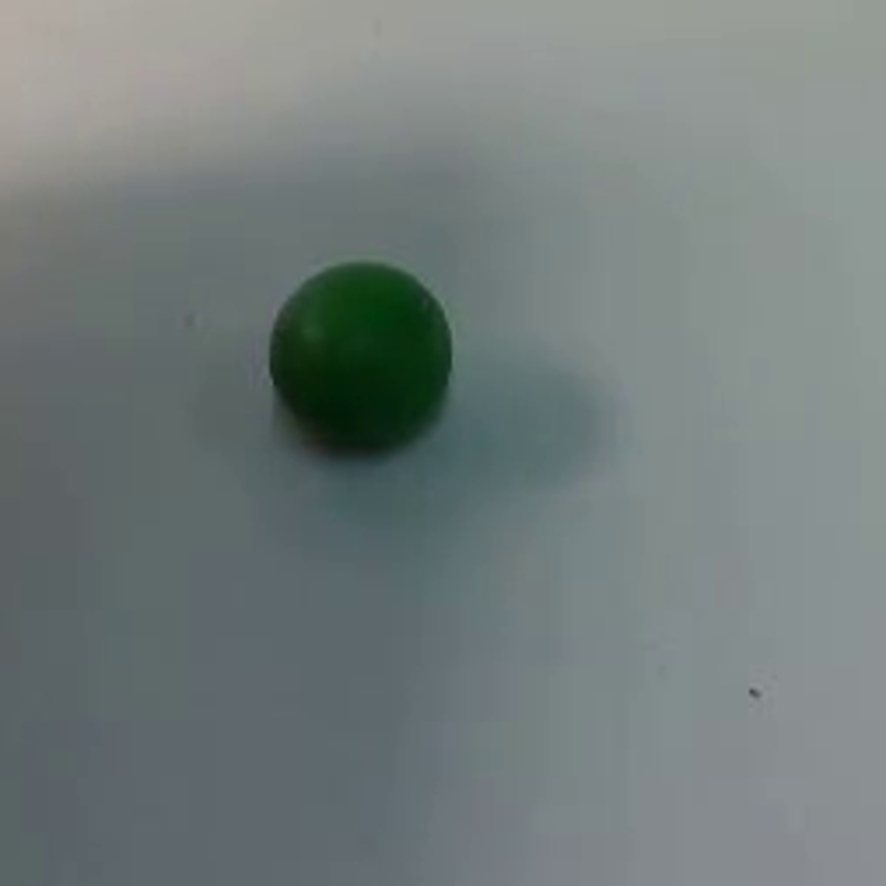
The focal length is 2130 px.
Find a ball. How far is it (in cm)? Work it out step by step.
Location: (362, 351)
Endpoints: (362, 260), (362, 457)
Apparent span = 457 - 260 = 197 px
Actual span: about 4.8 cm
Distance = focal length * actual span / apparent span = 2130 * 4.8 / 197 = 51.9 cm
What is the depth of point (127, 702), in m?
0.486
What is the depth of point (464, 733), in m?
0.470
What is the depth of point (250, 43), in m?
0.636
